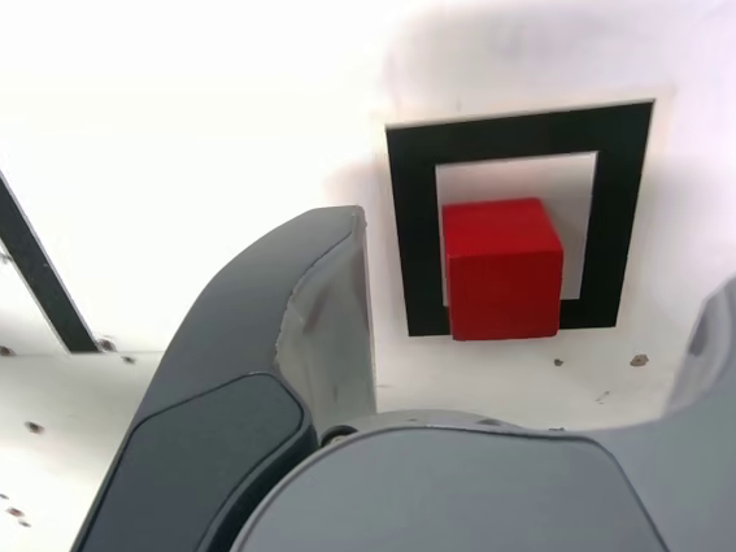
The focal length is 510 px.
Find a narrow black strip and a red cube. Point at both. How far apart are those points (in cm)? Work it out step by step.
Narrow black strip: pixel (13, 238), depth ≈ 24.0 cm
Red cube: pixel (502, 268), depth ≈ 18.0 cm
Gap in the image plane ≈ 21.6 cm
Depth gap = 24.0 − 18.0 = 6.0 cm
Straight-line distance = √(gap in the image plane² + depth gap²) = √(21.6² + 6.0²) = 22.4 cm
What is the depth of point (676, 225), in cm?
20.5
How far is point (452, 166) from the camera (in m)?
0.201
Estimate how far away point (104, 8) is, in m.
0.180
